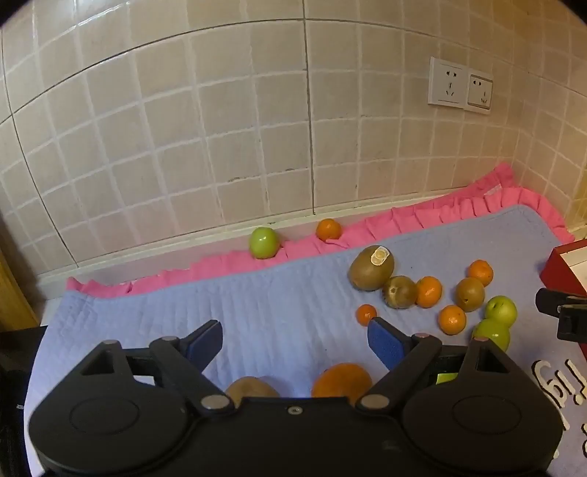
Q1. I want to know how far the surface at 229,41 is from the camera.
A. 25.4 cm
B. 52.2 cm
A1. A

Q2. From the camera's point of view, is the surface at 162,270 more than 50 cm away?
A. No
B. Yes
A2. A

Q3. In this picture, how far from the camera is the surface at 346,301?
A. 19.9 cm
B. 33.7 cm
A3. B

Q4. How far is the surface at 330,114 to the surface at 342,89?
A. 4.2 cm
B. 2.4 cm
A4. A

